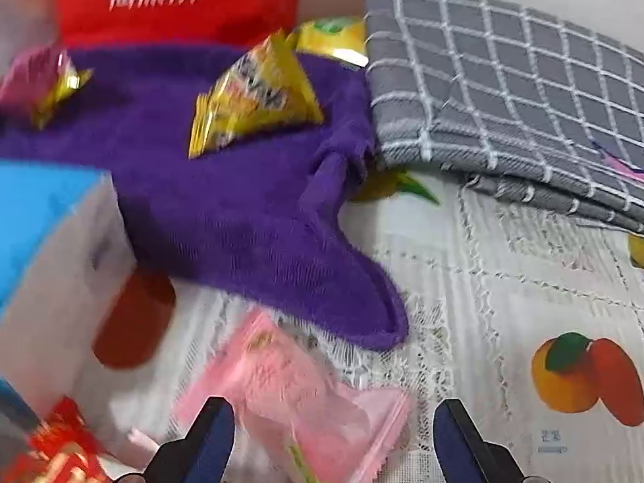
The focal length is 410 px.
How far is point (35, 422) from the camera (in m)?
0.12
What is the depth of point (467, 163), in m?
0.23
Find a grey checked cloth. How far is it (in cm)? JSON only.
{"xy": [514, 95], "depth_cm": 27.6}
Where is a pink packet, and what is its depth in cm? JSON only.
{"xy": [313, 450], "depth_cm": 12.9}
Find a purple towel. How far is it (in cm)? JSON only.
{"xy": [243, 217], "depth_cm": 15.4}
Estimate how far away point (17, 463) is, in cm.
9.3
